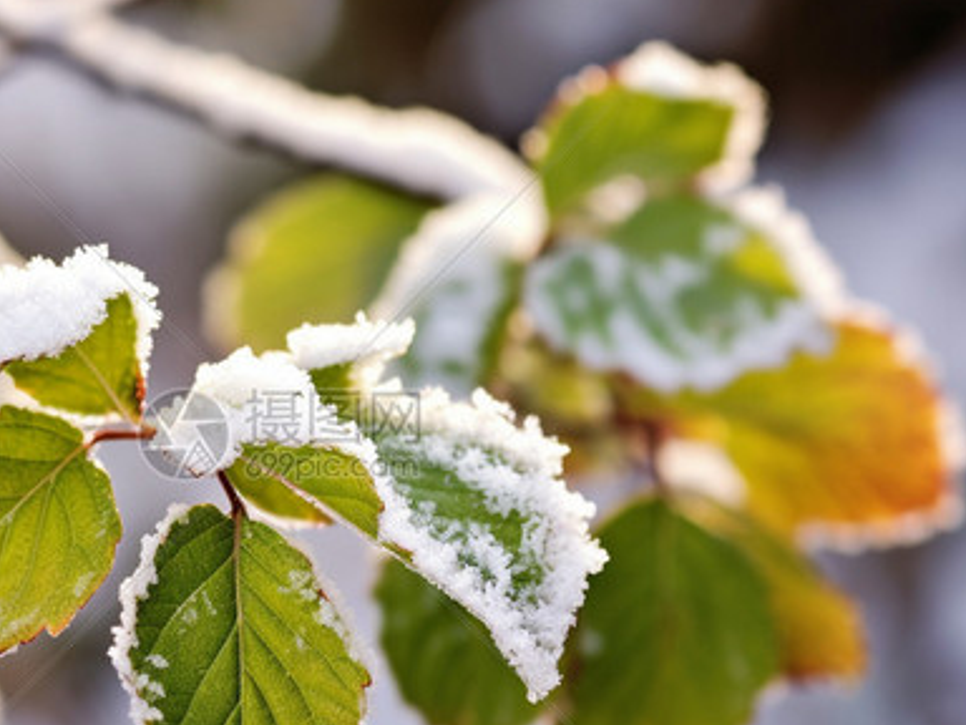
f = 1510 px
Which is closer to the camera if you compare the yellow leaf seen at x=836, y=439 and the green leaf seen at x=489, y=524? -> I'd say the green leaf.
